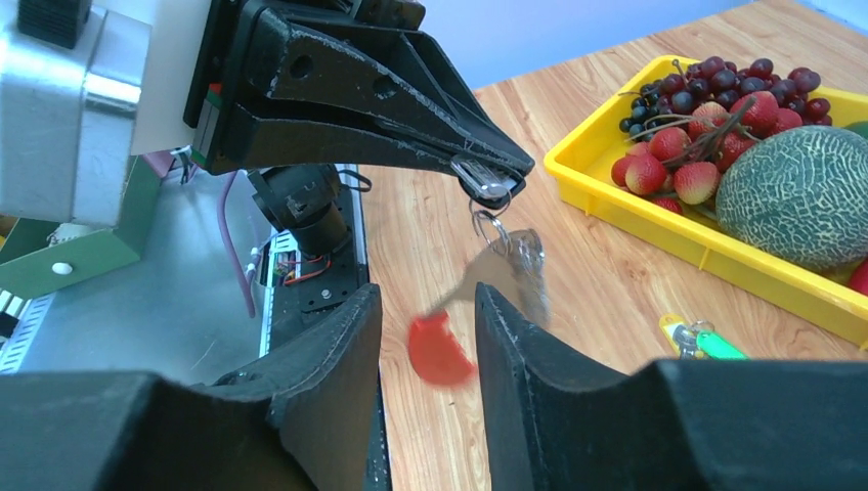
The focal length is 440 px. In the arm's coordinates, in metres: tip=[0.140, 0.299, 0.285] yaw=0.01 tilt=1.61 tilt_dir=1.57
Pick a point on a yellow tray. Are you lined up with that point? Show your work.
Yellow tray: pixel (806, 294)
Going straight down, the gripper lands at: (493, 490)
Gap right in the image ≈ 0.264 m
Gap up in the image ≈ 0.114 m
Image right, in the arm's axes = (cos(yaw), sin(yaw)) = (cos(0.01), sin(0.01)) = (1.000, 0.010)
Image up, in the arm's axes = (-sin(yaw), cos(yaw)) = (-0.010, 1.000)
Move = gap right · image right + gap up · image up = 0.264 · (1.000, 0.010) + 0.114 · (-0.010, 1.000) = (0.263, 0.117) m
New position = tip + move = (0.140, 0.299) + (0.263, 0.117) = (0.403, 0.416) m
Length of the move = √(0.263² + 0.117²) = 0.288 m
Lined up (within 0.02 m)? 0.288 ≥ 0.02, so no
